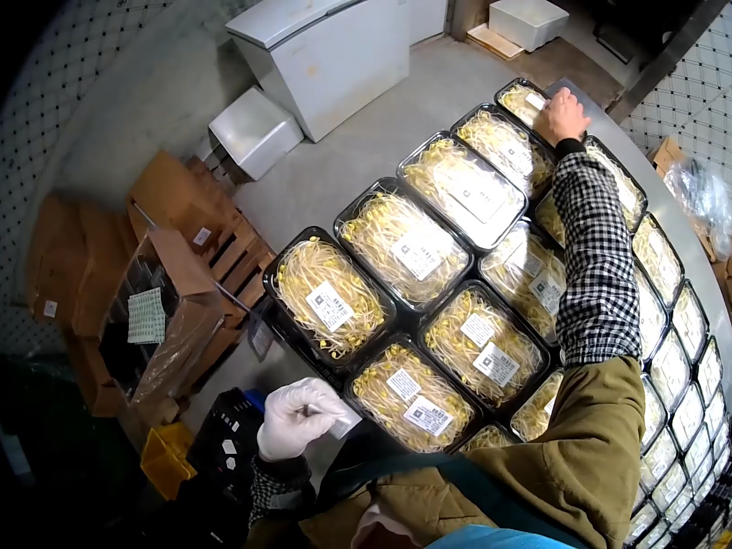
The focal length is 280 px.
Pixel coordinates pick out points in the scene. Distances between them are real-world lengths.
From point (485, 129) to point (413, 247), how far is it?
9.64 inches

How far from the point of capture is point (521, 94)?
1.294ft

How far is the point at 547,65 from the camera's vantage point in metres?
1.500

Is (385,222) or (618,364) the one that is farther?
(385,222)

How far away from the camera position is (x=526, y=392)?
0.334 metres

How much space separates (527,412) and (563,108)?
1.588 ft

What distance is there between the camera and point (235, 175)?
170.5 cm

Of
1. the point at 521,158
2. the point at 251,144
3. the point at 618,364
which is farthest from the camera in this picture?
the point at 251,144

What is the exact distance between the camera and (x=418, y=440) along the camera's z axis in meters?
0.355

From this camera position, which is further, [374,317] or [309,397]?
[374,317]

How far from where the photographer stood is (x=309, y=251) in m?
0.408

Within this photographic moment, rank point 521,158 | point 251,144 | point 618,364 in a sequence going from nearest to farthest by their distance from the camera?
point 618,364, point 521,158, point 251,144

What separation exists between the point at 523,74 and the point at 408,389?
238.0cm

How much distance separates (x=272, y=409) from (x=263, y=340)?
3.773 feet

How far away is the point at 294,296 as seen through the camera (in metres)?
0.395

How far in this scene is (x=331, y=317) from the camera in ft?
1.235

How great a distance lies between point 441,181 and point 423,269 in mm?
129

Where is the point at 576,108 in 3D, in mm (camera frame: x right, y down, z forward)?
(345, -290, 317)

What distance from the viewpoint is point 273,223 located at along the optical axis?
1.645 m

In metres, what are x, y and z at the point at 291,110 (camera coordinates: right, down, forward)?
(-0.475, -0.969, 1.450)

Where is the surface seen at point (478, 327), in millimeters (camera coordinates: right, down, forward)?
(149, 72, 353)

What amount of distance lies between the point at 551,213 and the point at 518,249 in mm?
92

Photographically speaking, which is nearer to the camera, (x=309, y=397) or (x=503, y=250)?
(x=309, y=397)
